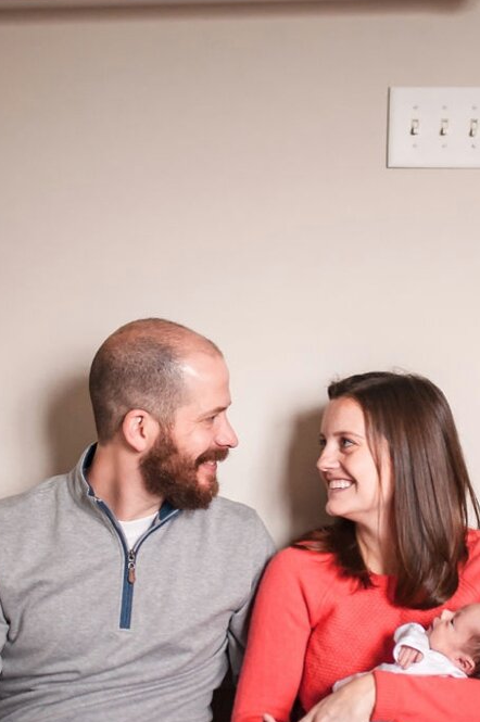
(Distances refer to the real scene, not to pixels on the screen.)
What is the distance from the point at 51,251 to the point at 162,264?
18cm

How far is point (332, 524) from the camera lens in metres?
1.90

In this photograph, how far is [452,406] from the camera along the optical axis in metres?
1.97

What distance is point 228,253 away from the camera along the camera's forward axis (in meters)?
2.03

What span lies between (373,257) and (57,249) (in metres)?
0.50

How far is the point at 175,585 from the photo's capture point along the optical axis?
1792 mm

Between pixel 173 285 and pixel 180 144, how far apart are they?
217 millimetres

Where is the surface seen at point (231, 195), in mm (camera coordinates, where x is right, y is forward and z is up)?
(-12, 2036, 254)

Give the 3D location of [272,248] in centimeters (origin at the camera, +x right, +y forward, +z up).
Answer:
(5, 202, 17)

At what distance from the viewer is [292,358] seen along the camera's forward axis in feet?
6.60

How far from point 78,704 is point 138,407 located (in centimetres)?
41

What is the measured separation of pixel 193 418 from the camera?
1.79 metres

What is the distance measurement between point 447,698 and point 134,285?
2.66 ft

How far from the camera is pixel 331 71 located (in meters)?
2.02

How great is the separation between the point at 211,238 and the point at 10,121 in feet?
1.21

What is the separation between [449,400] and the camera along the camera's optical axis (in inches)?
77.7

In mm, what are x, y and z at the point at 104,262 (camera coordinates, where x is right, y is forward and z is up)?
(-209, 2064, 153)

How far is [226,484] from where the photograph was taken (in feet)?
6.63
